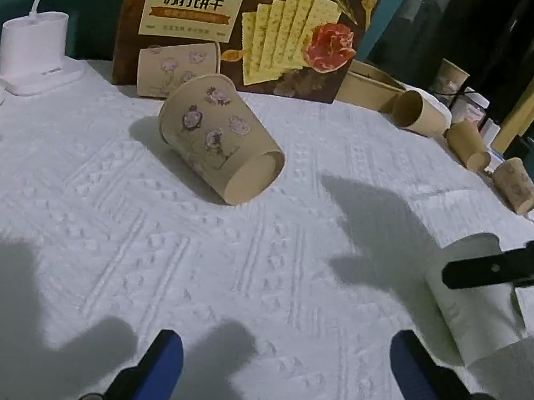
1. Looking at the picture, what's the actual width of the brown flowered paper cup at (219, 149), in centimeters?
About 6.2 cm
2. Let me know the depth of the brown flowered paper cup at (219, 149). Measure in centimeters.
About 21.5 cm
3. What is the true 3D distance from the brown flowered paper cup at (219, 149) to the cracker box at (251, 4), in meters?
About 0.246 m
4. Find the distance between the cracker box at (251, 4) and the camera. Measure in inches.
About 12.5 in
